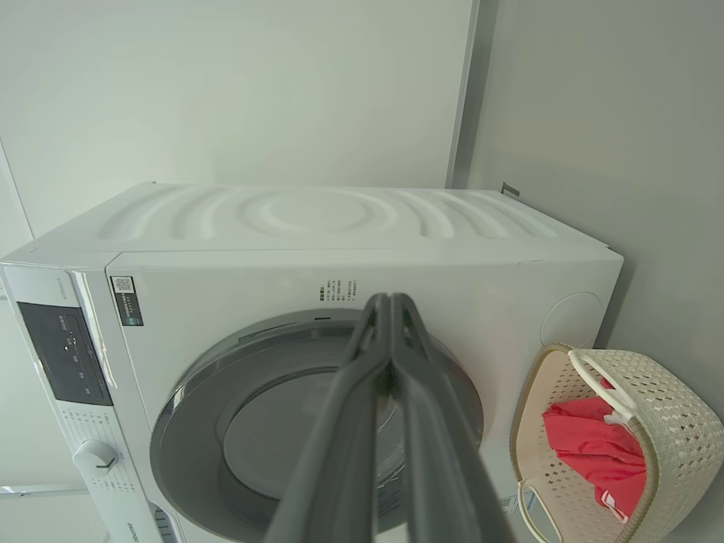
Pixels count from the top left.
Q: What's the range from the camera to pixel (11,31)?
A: In camera coordinates, pixel (11,31) has a depth of 655 millimeters.
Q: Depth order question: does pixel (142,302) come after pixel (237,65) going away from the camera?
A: no
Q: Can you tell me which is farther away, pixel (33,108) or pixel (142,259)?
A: Comparing pixel (142,259) and pixel (33,108), the more distant object is pixel (33,108).
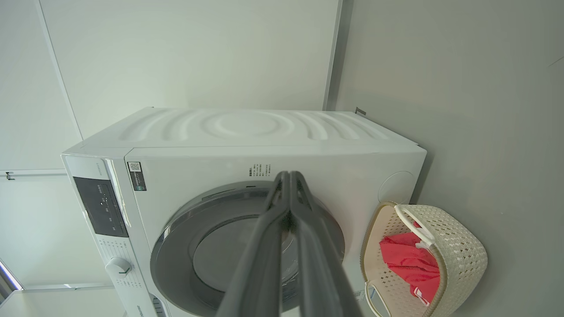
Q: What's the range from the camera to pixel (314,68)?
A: In camera coordinates, pixel (314,68) has a depth of 838 millimeters.
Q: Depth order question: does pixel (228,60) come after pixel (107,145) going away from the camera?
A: yes
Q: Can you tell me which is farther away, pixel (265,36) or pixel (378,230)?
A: Comparing pixel (378,230) and pixel (265,36), the more distant object is pixel (265,36).
